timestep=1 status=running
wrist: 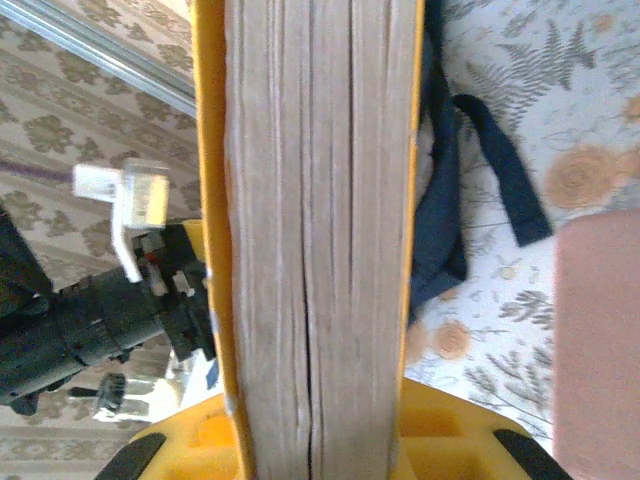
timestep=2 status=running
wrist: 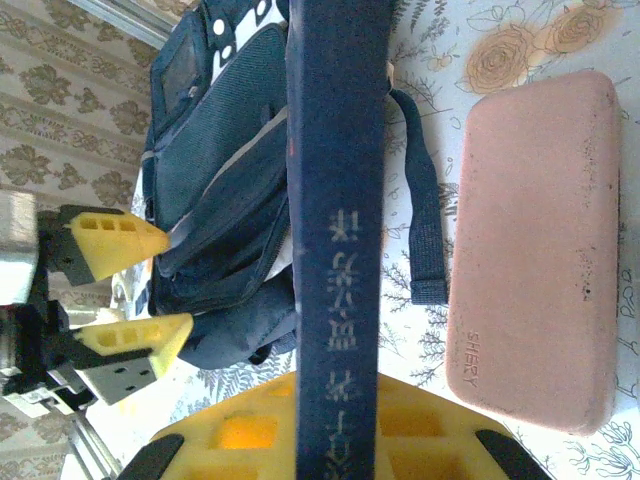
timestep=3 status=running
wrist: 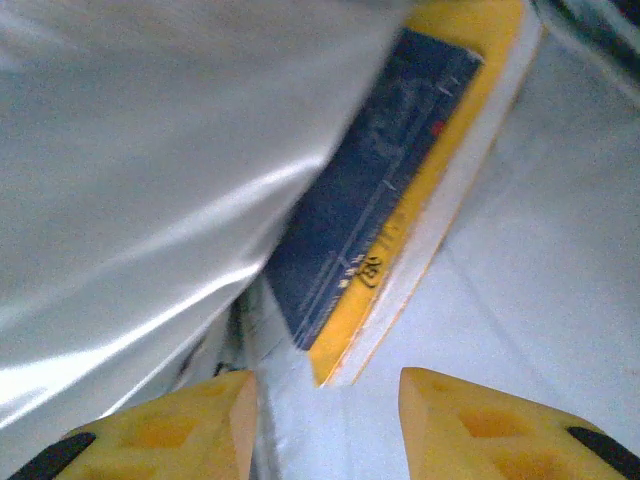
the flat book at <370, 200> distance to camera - 20.6 centimeters
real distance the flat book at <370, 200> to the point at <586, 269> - 10.1 centimeters
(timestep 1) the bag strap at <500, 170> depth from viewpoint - 30.3 centimeters
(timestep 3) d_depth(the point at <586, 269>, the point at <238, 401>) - 6.5 centimeters
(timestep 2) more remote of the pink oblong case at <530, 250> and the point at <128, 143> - The point at <128, 143>
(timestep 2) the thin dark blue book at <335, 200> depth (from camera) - 4.8 centimeters
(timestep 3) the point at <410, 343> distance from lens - 20.8 centimeters
